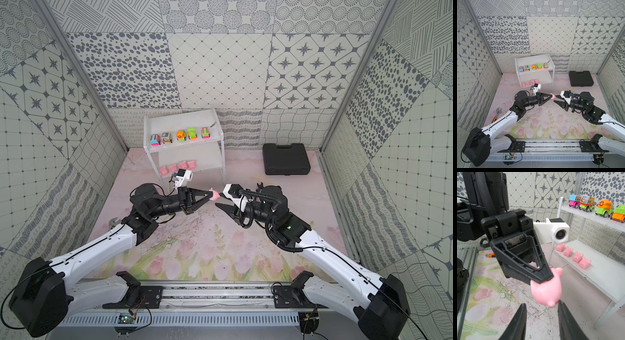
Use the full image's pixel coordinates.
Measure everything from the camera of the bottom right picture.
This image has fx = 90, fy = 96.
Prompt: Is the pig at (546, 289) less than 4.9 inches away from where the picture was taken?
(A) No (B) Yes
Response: B

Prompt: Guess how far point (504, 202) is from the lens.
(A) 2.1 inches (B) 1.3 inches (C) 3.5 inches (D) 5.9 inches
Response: D

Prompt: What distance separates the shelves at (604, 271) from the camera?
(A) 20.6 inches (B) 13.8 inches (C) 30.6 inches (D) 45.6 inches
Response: B

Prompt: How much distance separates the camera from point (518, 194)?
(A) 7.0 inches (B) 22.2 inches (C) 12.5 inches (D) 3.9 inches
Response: B

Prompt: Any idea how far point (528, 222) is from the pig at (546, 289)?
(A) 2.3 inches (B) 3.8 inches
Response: B

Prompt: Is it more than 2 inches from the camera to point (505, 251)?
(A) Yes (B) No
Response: A

